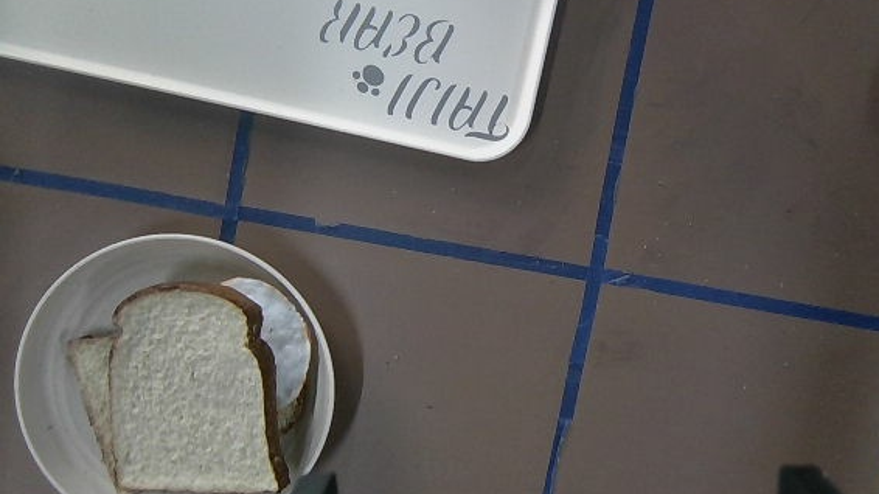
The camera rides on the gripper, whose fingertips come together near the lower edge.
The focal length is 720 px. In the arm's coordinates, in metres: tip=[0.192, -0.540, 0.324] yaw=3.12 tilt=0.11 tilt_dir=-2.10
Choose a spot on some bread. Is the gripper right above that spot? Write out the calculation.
Bread: at (194, 427)
Where the gripper would land: (497, 312)
Error right in the image: about -0.187 m
Error up in the image: about -0.060 m
Image right, in the arm's axes = (cos(yaw), sin(yaw)) = (cos(3.12), sin(3.12)) = (-1.000, 0.022)
Image up, in the arm's axes = (-sin(yaw), cos(yaw)) = (-0.022, -1.000)
Move = error right * image right + error up * image up = -0.187 * (-1.000, 0.022) + (-0.060) * (-0.022, -1.000) = (0.188, 0.056) m
Goal = tip + move = (0.192, -0.540) + (0.188, 0.056) = (0.380, -0.484) m
Distance to move = sqrt(0.188^2 + 0.056^2) = 0.196 m
Lined up (within 0.02 m)? 0.196 >= 0.02, so no
